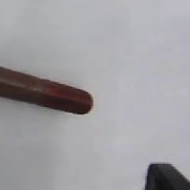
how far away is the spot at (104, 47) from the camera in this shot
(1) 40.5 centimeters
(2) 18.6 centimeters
2
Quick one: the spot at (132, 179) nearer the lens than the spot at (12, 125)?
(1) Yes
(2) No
2
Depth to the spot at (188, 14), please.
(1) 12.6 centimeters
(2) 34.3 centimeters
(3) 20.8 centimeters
3
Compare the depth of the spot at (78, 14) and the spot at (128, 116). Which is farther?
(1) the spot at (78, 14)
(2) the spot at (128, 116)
2
